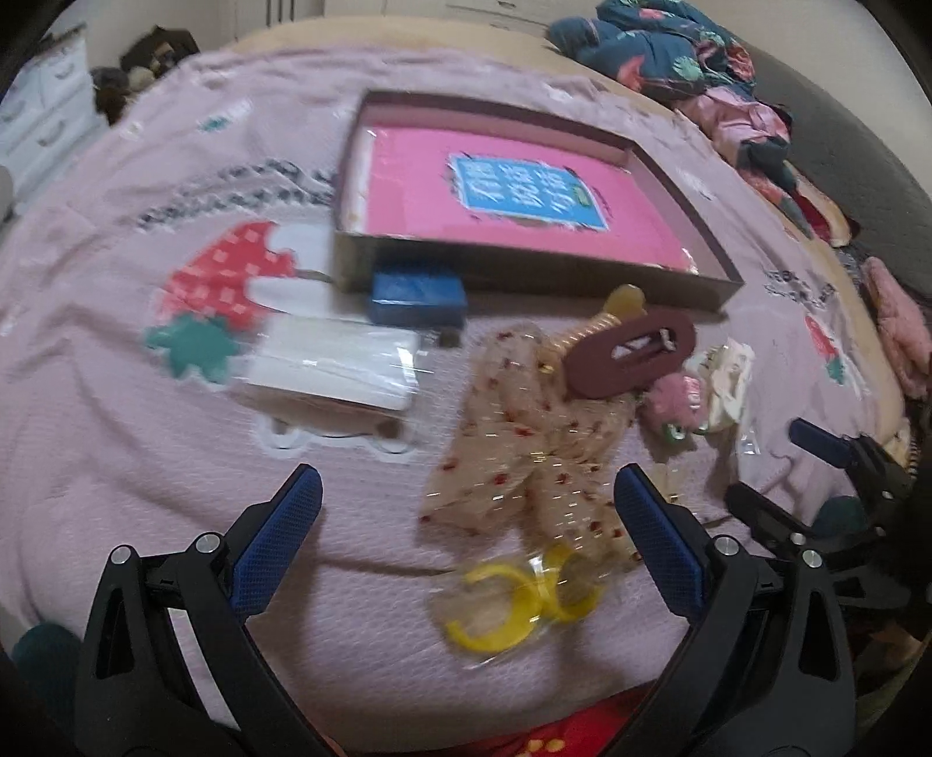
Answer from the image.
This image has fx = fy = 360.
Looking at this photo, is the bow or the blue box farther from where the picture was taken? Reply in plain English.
In this photo, of the bow and the blue box, the more distant one is the blue box.
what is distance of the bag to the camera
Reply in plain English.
The camera sees the bag at a depth of 117 mm.
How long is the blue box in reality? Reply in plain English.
The maximum extent of the blue box is roughly 43 mm.
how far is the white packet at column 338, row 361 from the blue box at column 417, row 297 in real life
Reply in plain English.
The straight-line distance between the blue box and the white packet is 45 mm.
